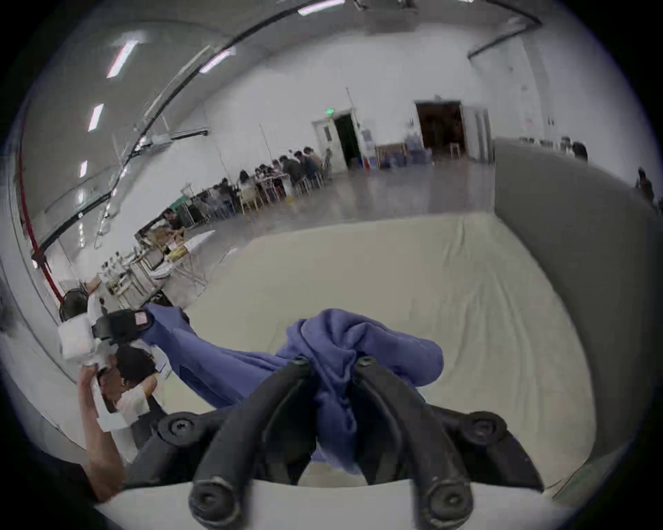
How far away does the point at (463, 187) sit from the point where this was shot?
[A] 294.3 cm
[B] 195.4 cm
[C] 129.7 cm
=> [A]
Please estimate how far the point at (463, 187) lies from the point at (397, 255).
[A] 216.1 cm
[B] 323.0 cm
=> [B]
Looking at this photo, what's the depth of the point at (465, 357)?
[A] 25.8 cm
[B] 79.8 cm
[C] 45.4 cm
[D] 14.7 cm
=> [C]
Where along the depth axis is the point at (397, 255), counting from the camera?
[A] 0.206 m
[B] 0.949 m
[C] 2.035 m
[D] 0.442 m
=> [B]
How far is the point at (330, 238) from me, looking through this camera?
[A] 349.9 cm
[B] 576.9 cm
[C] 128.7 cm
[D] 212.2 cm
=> [C]
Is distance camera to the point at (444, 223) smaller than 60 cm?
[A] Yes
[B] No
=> [B]
